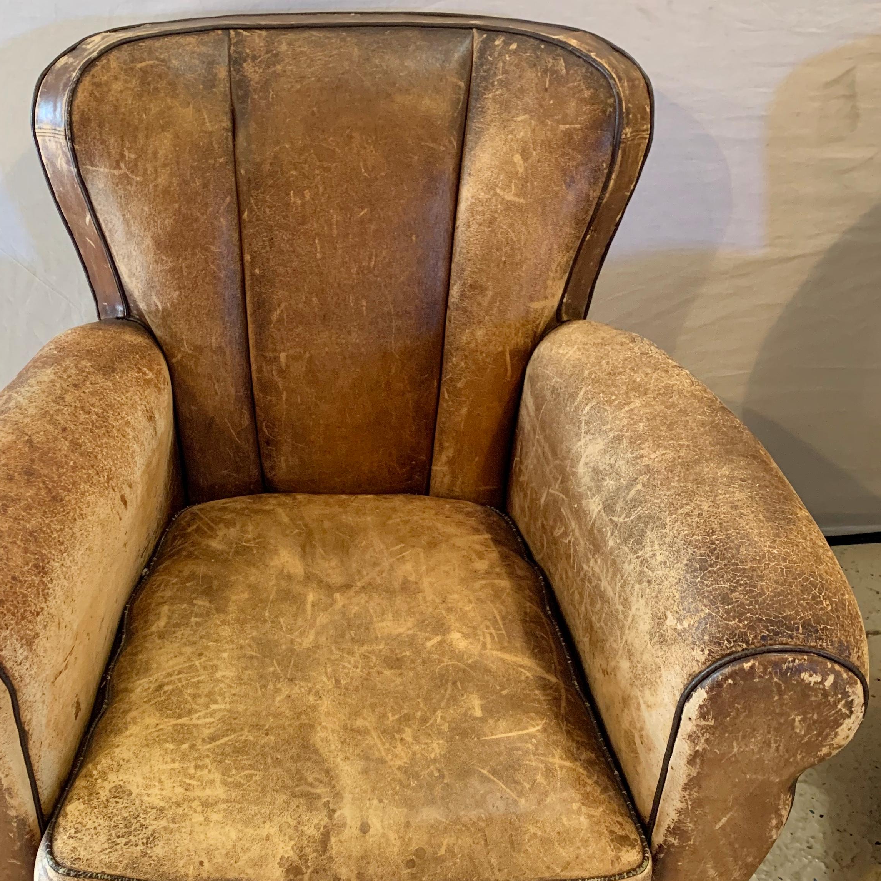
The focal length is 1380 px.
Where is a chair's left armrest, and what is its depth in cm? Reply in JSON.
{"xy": [685, 627], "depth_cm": 113.0}
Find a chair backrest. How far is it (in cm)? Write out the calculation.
Location: (342, 228)
Edge pixels: (69, 223), (612, 232)
Apparent span = √((612 − 69)² + (232 − 223)²) = 543 px
True span ≈ 57.3 cm
Distance from the camera = focal length × true span ÷ apparent span = 1380 × 57.3 ÷ 543 = 145.6 cm
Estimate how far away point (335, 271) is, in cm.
148.0
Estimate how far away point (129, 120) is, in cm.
141.8
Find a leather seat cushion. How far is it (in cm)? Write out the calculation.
Location: (340, 755)
Edge pixels: (84, 755), (605, 750)
Apparent span = √((605 − 84)² + (755 − 750)²) = 521 px
True span ≈ 45.8 cm
Distance from the camera = focal length × true span ÷ apparent span = 1380 × 45.8 ÷ 521 = 121.3 cm
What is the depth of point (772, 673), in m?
1.08
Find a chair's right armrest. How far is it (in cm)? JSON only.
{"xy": [11, 620], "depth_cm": 111.7}
